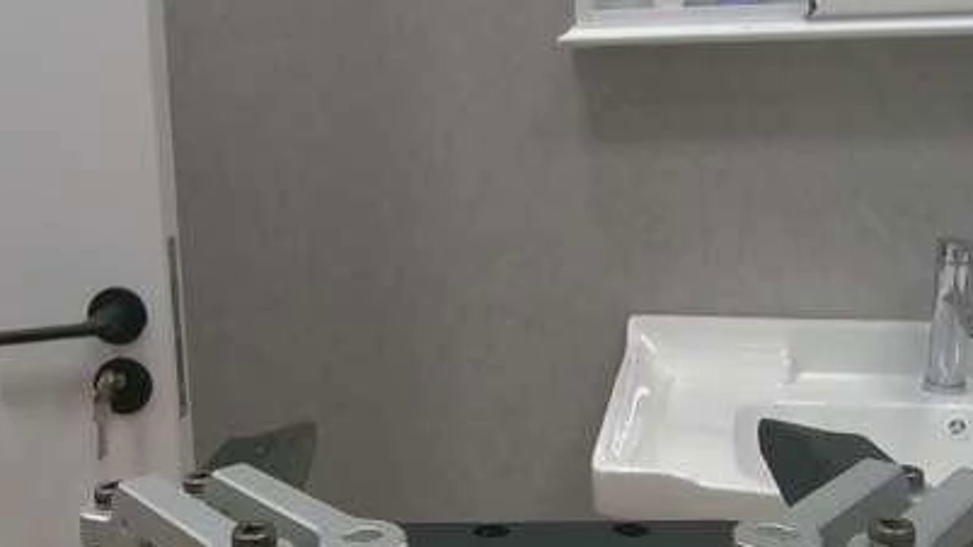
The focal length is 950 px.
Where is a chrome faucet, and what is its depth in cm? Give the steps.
Position in the image: (957, 315)
Edge pixels: (952, 390), (967, 241)
Span in pixels = √((967 - 952)² + (390 - 241)²) = 150 px
True span ≈ 18.6 cm
Distance = focal length × true span / span in pixels = 950 × 18.6 / 150 = 117.8 cm
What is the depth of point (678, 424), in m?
1.03
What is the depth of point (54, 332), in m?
0.80
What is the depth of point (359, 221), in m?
1.36
